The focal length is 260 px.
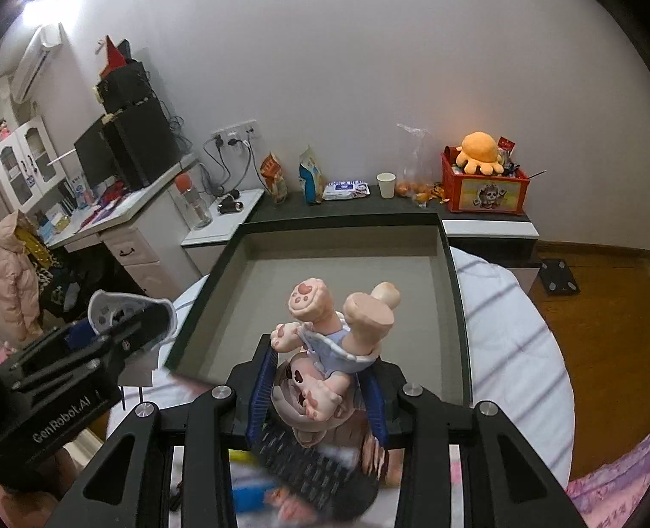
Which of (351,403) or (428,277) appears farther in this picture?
(428,277)

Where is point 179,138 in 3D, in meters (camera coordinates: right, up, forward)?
(-0.727, 0.644, 1.073)

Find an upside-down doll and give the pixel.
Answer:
(319, 368)

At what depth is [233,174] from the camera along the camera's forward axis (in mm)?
1198

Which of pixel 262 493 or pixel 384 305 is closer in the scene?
pixel 384 305

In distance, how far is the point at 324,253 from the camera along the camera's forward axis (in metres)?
0.363

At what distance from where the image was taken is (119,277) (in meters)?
1.491

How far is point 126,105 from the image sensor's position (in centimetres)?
70.3

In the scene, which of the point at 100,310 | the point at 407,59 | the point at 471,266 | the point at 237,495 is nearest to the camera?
the point at 100,310

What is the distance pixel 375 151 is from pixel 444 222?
0.416 m

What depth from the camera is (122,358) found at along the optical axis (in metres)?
0.090

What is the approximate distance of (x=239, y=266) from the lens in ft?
1.189

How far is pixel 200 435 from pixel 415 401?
6.2cm

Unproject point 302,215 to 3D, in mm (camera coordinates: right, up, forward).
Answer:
(-91, 198, 1054)

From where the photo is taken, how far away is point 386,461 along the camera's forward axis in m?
0.145

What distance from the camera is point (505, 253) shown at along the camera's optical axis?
81.3cm

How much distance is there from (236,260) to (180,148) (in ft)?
3.666

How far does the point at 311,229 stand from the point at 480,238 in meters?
0.716
